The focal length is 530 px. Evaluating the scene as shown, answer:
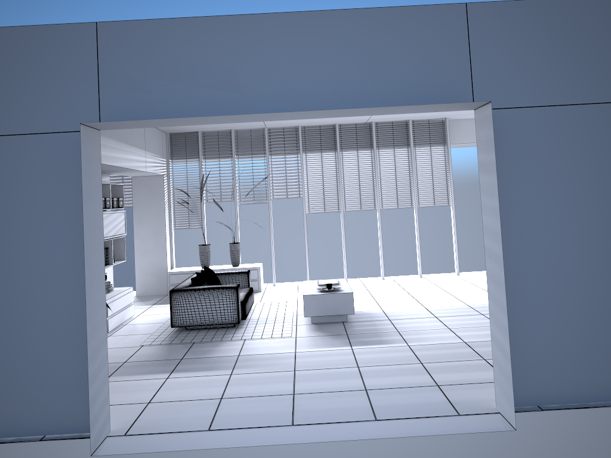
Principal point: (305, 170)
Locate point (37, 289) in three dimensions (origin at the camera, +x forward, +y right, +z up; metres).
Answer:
(3.90, -1.98, -0.88)

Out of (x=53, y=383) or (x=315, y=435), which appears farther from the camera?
(x=53, y=383)

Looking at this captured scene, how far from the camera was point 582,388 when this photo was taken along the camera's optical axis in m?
3.89

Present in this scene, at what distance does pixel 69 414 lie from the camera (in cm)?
385

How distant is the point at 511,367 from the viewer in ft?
11.6

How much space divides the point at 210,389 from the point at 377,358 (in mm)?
1669

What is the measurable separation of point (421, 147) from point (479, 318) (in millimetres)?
4354

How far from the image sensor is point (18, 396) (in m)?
3.85

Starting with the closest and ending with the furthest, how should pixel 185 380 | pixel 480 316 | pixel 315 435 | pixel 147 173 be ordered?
pixel 315 435
pixel 185 380
pixel 480 316
pixel 147 173

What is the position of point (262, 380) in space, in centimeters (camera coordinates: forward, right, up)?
(478, -39, -190)

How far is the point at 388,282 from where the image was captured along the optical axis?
973cm

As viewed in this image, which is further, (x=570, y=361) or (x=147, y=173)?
(x=147, y=173)

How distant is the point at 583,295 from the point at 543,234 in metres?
0.54

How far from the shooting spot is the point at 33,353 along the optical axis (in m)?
3.87

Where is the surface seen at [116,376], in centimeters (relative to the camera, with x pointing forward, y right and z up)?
(511, -184, -200)

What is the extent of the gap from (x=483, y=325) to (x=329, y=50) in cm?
404

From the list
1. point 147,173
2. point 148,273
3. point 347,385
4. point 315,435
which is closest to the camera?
point 315,435

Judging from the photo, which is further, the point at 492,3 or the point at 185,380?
the point at 185,380

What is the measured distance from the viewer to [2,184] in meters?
3.94

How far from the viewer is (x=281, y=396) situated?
4.35 m

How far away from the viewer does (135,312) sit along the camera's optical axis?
8205mm

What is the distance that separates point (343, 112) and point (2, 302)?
2878 mm

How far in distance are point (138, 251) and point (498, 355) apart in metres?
7.52
